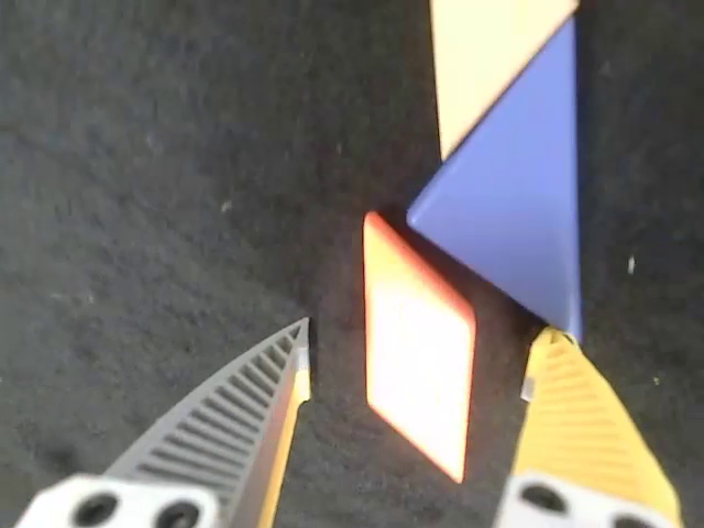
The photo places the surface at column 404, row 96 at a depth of eleven centimetres.
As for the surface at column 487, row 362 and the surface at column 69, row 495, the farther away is the surface at column 487, row 362.
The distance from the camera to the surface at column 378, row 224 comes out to twelve centimetres.
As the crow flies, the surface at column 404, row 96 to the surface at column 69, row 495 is nine centimetres.
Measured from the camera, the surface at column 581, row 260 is eleven centimetres away.
